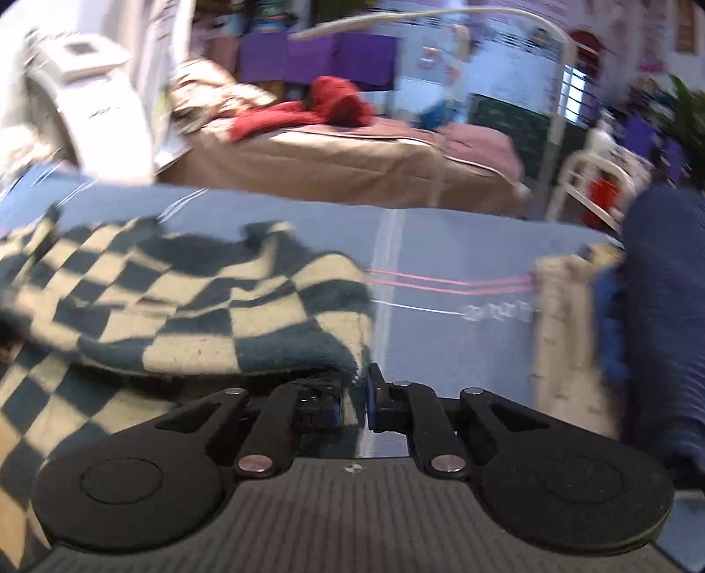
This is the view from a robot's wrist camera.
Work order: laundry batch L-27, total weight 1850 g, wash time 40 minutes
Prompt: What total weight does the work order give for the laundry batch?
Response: 1850 g

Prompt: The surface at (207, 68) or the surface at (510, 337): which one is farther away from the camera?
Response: The surface at (207, 68) is more distant.

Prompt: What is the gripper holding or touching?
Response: A dark and cream checkered cloth

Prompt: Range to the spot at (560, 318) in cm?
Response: Roughly 24.1 cm.

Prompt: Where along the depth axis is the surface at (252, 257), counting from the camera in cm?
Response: Looks like 31.9 cm.

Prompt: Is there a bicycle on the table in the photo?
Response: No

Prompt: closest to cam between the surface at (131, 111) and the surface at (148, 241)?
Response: Looks like the surface at (148, 241).

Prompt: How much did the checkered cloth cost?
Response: The photo doesn't show the cloth's price, so I can't tell.

